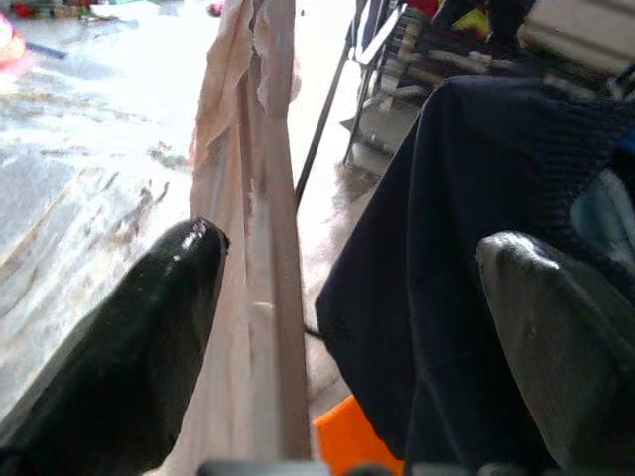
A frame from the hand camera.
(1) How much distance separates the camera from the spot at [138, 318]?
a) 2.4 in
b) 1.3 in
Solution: a
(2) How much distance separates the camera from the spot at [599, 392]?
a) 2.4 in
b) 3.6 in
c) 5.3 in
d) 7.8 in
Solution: a
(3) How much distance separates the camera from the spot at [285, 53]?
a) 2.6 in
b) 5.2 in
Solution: b
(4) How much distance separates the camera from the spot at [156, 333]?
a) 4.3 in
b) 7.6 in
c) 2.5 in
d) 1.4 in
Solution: c
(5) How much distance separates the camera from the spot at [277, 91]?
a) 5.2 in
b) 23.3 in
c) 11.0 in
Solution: a
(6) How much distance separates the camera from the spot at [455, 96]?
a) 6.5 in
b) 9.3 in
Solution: b
